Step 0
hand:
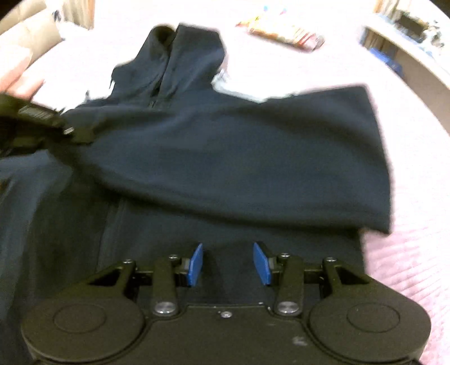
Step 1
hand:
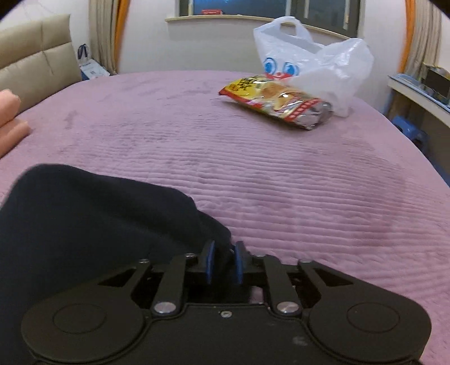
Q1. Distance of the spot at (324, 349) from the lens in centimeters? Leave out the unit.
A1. 3.8

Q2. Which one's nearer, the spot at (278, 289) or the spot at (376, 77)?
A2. spot at (278, 289)

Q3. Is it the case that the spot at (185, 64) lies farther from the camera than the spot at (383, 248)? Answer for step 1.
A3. yes

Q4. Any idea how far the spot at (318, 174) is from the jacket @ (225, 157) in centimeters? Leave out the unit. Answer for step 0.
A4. 8.3

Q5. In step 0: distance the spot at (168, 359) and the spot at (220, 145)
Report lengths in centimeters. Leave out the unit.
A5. 17.0

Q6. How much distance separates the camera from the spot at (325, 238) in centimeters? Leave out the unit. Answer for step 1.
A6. 20.6

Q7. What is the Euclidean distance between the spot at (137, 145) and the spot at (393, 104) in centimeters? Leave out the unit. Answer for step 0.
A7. 63.8

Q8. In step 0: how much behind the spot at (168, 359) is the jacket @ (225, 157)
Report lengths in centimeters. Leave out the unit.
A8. 14.3

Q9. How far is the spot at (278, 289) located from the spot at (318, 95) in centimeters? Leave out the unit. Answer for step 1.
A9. 59.3

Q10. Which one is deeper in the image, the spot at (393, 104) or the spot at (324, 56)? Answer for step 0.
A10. spot at (324, 56)

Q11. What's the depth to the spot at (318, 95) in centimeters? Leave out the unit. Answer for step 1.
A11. 50.5

